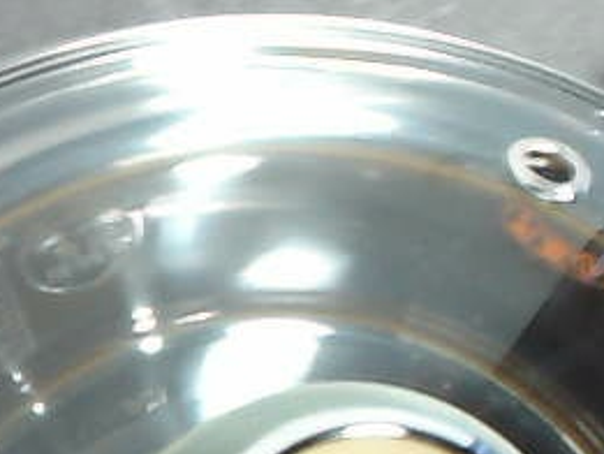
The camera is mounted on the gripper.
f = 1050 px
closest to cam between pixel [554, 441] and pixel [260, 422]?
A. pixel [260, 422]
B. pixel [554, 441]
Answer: A
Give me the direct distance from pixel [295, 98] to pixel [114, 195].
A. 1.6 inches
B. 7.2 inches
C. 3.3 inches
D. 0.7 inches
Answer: A
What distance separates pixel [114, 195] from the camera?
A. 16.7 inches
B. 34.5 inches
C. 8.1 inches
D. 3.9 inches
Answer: C
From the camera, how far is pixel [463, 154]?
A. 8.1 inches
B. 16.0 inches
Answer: A
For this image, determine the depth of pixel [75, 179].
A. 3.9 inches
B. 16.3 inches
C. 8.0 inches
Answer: C
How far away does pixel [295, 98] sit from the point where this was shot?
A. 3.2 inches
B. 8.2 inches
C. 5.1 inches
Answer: B
